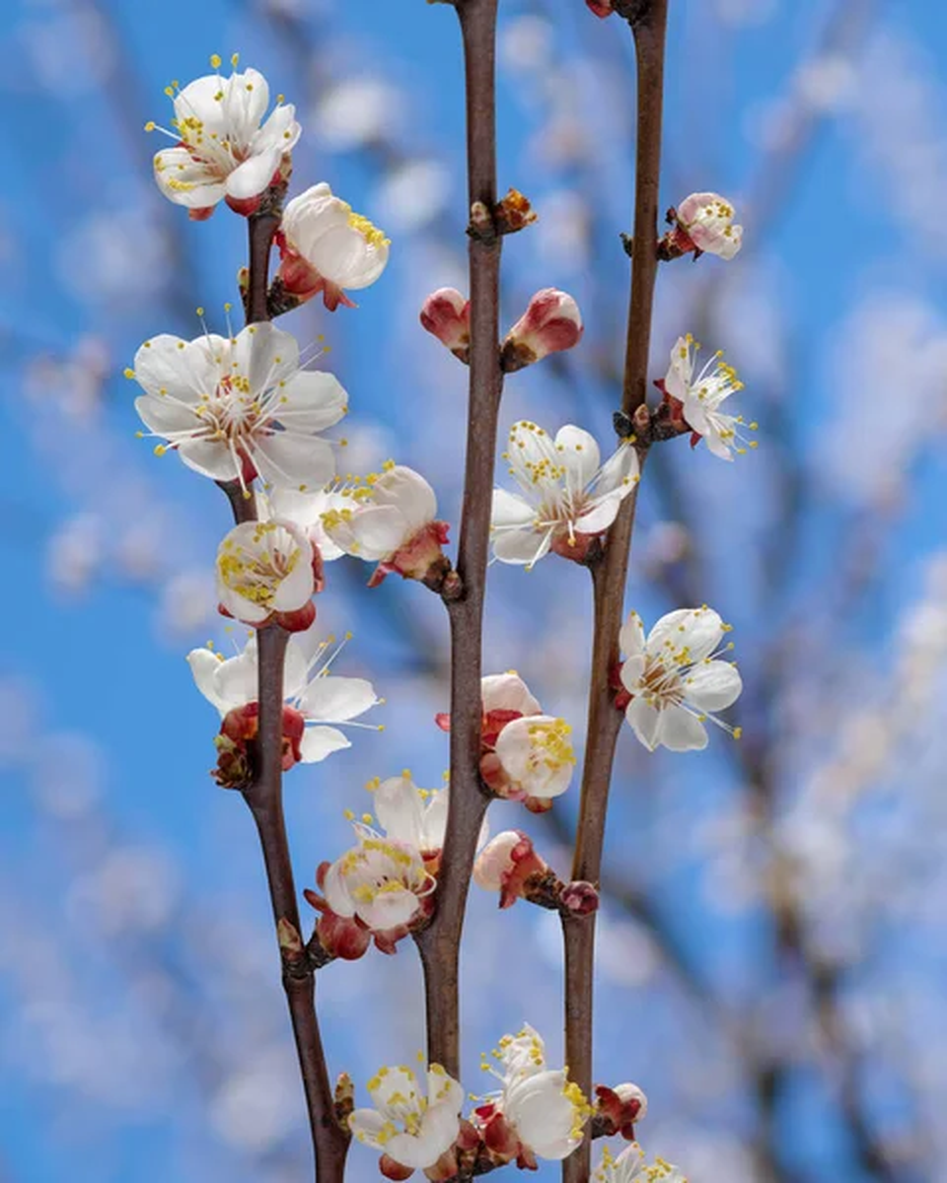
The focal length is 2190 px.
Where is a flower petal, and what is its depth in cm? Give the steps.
Position in the image: (294, 460)
Edges: (251, 454), (334, 466)
Size in the image = sqrt((334 - 251)^2 + (466 - 454)^2) = 84 px
Real size ≈ 1.1 cm
Depth = focal length * real size / size in the image = 2190 * 1.1 / 84 = 28.7 cm
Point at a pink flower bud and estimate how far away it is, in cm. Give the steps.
Position in the image: (543, 330)
Edges: (504, 367), (573, 300)
Size in the image = sqrt((573 - 504)^2 + (367 - 300)^2) = 96 px
Real size ≈ 1.3 cm
Depth = focal length * real size / size in the image = 2190 * 1.3 / 96 = 29.7 cm
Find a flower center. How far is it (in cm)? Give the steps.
Position in the image: (259, 564)
Edges: (231, 590), (289, 535)
Size in the image = sqrt((289 - 231)^2 + (590 - 535)^2) = 80 px
Real size ≈ 1.0 cm
Depth = focal length * real size / size in the image = 2190 * 1.0 / 80 = 27.4 cm
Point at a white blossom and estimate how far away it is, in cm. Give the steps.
Position in the image: (239, 407)
Edges: (127, 371), (332, 450)
Size in the image = sqrt((332 - 127)^2 + (450 - 371)^2) = 220 px
Real size ≈ 2.9 cm
Depth = focal length * real size / size in the image = 2190 * 2.9 / 220 = 28.9 cm
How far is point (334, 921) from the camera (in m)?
0.290
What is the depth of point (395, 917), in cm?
27.9
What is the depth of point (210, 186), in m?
0.290
